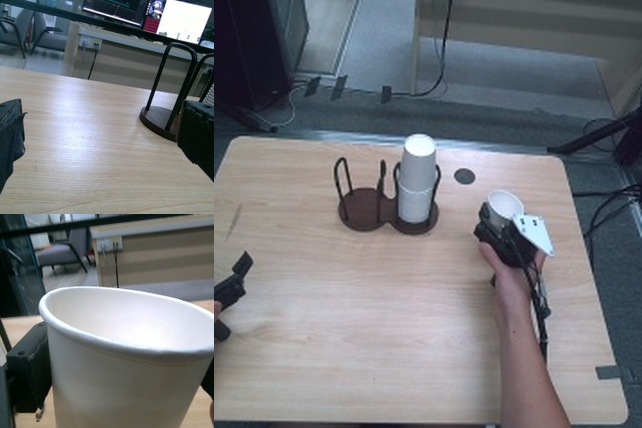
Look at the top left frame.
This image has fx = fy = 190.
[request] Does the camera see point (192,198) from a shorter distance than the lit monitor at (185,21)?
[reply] Yes.
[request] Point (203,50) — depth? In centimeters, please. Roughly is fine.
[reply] Its depth is about 143 cm.
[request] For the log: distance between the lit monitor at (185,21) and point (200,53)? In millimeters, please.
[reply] Roughly 611 mm in a straight line.
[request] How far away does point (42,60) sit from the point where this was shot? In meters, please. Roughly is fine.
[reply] Looks like 3.07 m.
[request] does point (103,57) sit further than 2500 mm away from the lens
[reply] No.
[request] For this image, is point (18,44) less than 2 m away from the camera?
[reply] No.
